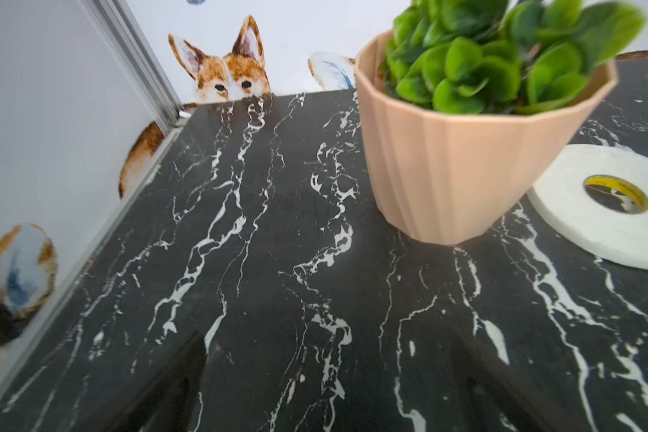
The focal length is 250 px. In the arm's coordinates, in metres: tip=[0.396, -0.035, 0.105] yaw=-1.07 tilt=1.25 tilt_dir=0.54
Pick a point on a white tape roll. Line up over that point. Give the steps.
White tape roll: pixel (628, 239)
Where the gripper would land: (347, 392)
Gap right in the picture ≈ 0.212 m
Gap up in the picture ≈ 0.079 m
Picture right, in the arm's axes = (cos(yaw), sin(yaw)) = (cos(-1.07), sin(-1.07)) = (0.480, -0.877)
Picture up, in the arm's axes = (-sin(yaw), cos(yaw)) = (0.877, 0.480)
Move = gap right · picture right + gap up · picture up = 0.212 · (0.480, -0.877) + 0.079 · (0.877, 0.480) = (0.171, -0.148) m
Goal = tip + move = (0.396, -0.035) + (0.171, -0.148) = (0.567, -0.183) m
Length of the move = √(0.171² + (-0.148)²) = 0.226 m
Lined up before the move (within 0.02 m)? 0.226 ≥ 0.02, so no
